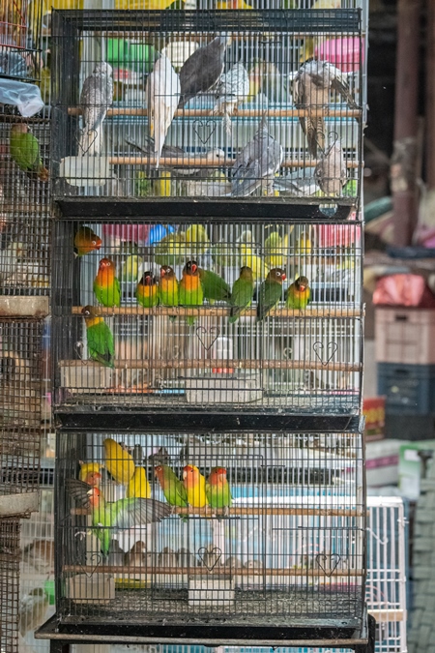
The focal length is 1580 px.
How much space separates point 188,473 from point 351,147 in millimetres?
1262

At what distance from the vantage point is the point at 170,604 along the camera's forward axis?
17.2 feet

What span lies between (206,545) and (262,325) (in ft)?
2.70

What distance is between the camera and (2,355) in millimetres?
5812

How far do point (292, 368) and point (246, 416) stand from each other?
0.26 metres

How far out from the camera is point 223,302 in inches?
222

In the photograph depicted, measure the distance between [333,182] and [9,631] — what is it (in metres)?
2.09

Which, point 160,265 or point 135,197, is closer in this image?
point 135,197

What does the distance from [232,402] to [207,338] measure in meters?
0.89

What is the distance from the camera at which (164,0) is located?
20.9ft

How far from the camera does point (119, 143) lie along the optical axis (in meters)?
5.74

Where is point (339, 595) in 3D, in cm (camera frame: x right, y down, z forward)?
(41, 90, 530)

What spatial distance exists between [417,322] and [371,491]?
82cm

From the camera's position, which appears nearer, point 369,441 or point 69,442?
point 69,442

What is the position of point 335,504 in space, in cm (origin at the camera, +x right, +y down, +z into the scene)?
(42, 63, 562)

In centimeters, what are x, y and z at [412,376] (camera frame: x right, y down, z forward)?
(91, 23, 732)

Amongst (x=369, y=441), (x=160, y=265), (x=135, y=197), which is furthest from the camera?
(x=369, y=441)

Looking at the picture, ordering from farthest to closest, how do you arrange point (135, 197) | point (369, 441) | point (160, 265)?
point (369, 441) → point (160, 265) → point (135, 197)

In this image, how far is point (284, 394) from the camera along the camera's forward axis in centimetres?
555

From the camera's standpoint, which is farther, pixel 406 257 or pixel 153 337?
pixel 406 257

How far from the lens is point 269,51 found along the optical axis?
19.5ft

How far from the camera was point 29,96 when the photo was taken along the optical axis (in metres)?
5.01

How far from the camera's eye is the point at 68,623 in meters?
4.96
